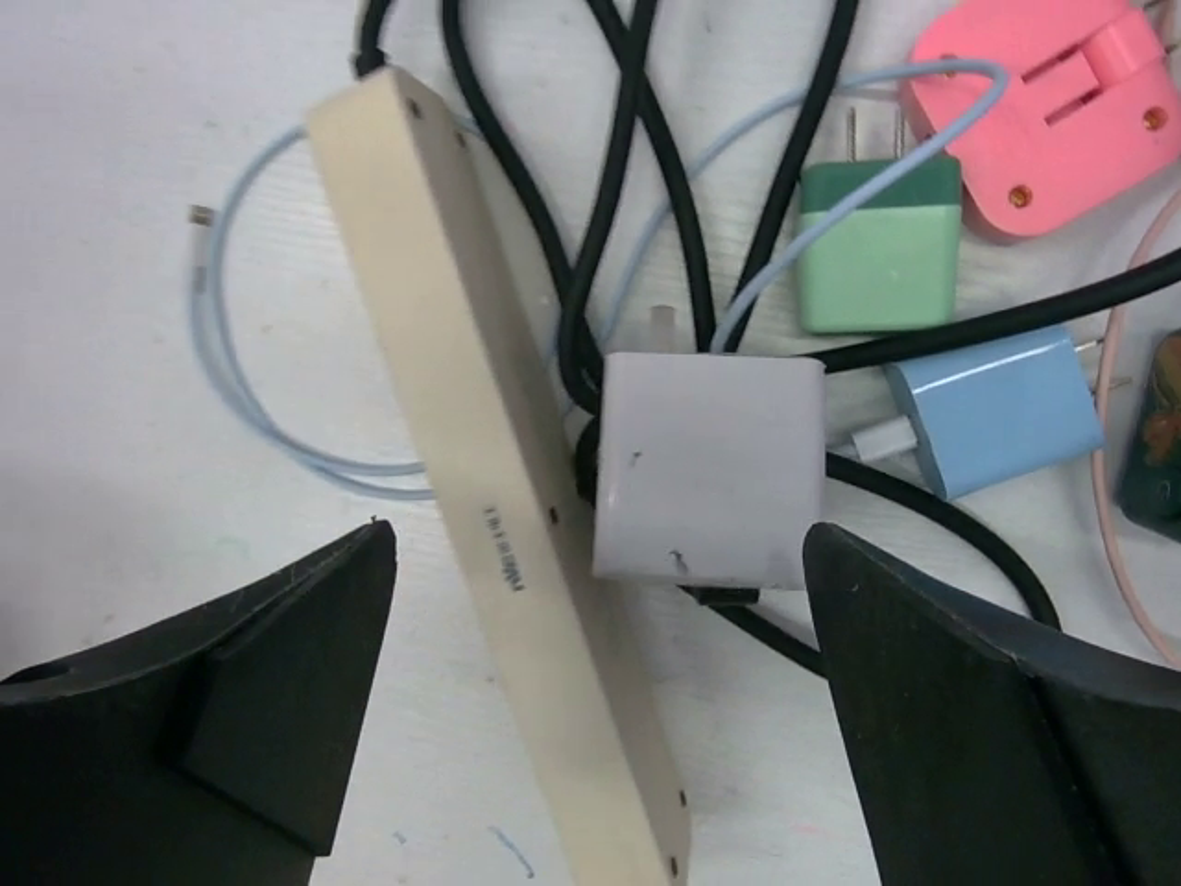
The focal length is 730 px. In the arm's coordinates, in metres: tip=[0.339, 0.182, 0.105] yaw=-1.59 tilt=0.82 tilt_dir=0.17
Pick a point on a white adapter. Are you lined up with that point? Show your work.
White adapter: at (711, 451)
Going straight down, the gripper lands at: (618, 522)
Offset right in the picture ≈ 0.021 m
Offset up in the picture ≈ 0.016 m
Picture right, in the arm's axes = (cos(yaw), sin(yaw)) = (cos(-1.59), sin(-1.59)) = (-0.019, -1.000)
Picture up, in the arm's axes = (-sin(yaw), cos(yaw)) = (1.000, -0.019)
Move = offset right * picture right + offset up * picture up = 0.021 * (-0.019, -1.000) + 0.016 * (1.000, -0.019) = (0.016, -0.021) m
Goal = tip + move = (0.339, 0.182) + (0.016, -0.021) = (0.355, 0.161) m
Distance to move = sqrt(0.016^2 + (-0.021)^2) = 0.026 m
Lined up (within 0.02 m)? 0.026 >= 0.02, so no
